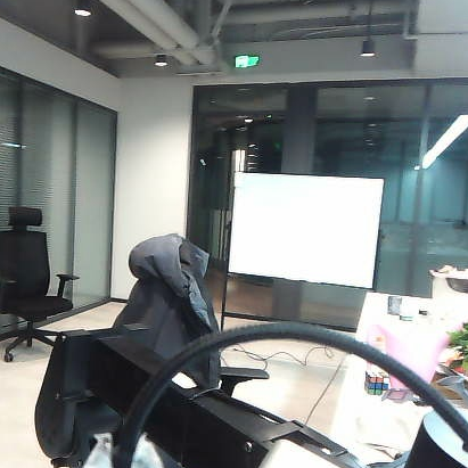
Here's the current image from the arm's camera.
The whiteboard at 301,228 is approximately 0.80 m in width.
